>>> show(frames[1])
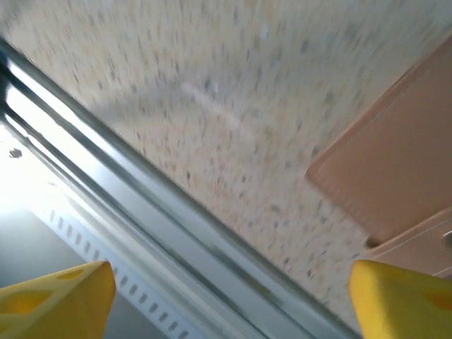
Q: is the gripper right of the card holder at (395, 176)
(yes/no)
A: no
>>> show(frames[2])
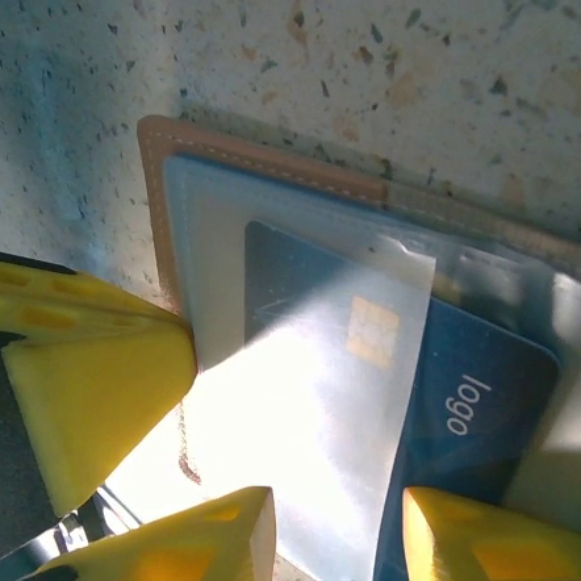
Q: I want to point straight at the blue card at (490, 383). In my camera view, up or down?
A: up
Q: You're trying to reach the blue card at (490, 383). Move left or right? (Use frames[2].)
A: right
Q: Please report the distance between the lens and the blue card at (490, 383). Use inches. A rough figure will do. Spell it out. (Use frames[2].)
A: three inches
